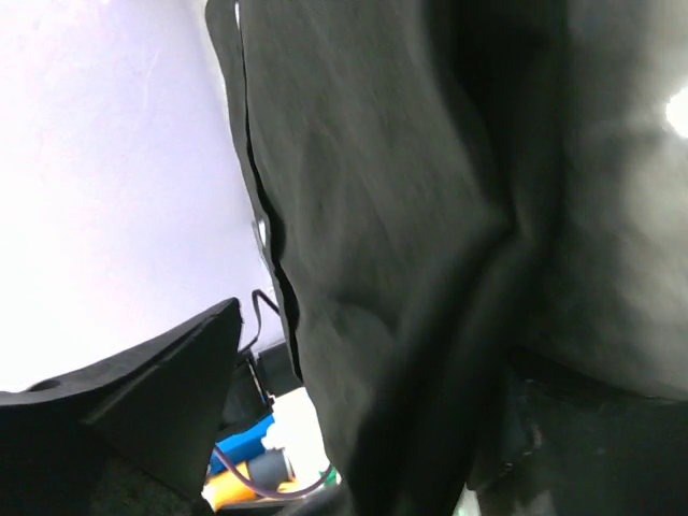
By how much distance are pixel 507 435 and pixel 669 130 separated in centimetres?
5.9

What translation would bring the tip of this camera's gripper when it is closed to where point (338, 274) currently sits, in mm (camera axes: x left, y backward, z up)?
(-1, 21, 13)

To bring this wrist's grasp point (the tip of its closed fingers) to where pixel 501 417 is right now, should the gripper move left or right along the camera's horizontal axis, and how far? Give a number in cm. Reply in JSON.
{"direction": "right", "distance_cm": 3.5}

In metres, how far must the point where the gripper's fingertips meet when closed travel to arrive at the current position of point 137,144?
0.569

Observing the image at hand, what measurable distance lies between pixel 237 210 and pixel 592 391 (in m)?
0.682

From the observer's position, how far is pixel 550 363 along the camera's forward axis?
8.7 cm

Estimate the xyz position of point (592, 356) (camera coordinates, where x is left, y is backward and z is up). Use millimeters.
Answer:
(-51, -89, -21)

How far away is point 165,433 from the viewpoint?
9.1cm

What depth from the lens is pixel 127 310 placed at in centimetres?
71.4

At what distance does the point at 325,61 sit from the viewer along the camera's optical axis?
0.101 m

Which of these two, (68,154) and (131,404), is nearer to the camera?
(131,404)

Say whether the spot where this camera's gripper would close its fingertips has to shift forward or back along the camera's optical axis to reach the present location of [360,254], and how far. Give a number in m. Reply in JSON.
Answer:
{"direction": "back", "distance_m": 0.033}

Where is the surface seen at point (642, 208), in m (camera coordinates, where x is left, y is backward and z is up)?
(-0.047, -0.068, 0.008)

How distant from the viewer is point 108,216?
0.630 meters

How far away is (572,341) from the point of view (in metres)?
0.094

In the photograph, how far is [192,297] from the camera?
752 millimetres

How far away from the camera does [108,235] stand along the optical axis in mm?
644

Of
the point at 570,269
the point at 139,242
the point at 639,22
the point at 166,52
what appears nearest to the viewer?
the point at 639,22

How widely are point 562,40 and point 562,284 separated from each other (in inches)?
1.89

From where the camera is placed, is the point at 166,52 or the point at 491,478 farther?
the point at 166,52

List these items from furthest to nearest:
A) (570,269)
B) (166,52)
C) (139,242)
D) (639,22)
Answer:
(139,242)
(166,52)
(570,269)
(639,22)

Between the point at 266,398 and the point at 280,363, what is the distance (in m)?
0.045

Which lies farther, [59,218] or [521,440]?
[59,218]

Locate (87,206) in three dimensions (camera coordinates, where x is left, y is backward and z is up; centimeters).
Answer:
(38.8, -61.2, 7.2)

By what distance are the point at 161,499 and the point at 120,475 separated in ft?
0.068

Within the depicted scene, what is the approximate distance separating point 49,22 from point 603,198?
0.645m

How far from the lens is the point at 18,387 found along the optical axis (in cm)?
70.4
